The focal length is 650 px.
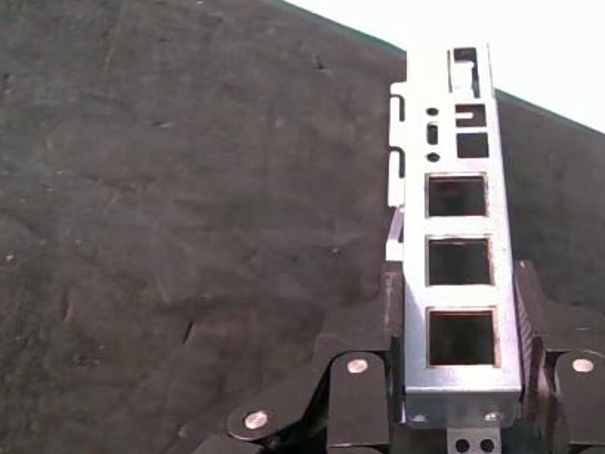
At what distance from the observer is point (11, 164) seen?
0.162 meters

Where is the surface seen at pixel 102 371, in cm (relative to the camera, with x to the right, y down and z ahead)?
(-4.1, 3.0, 14.1)

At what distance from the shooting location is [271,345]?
0.518 feet

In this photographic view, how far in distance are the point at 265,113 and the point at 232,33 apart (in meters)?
0.031

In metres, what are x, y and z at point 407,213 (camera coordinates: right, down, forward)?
(0.028, -0.003, 0.166)

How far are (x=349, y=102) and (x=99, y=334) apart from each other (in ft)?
0.370

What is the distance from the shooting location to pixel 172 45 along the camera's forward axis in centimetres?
20.1

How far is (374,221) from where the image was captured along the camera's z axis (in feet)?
0.634

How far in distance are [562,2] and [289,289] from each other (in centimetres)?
53.7

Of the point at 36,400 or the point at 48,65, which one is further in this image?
the point at 48,65

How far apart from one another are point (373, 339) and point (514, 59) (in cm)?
43.2

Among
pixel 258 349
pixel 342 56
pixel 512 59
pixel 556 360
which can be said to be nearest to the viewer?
pixel 556 360

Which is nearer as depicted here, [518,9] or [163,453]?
[163,453]

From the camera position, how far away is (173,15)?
0.207m

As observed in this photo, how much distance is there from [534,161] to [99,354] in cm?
17.3

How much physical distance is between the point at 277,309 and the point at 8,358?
0.058 metres

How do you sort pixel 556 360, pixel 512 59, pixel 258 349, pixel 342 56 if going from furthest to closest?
pixel 512 59
pixel 342 56
pixel 258 349
pixel 556 360

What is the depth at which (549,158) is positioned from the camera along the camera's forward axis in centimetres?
24.7

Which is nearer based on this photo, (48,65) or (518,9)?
(48,65)

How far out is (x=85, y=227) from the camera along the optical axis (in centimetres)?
15.9

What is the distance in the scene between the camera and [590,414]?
0.096 m

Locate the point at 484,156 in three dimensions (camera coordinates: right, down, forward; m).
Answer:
(0.053, -0.021, 0.182)

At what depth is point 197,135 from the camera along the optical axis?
0.610 feet
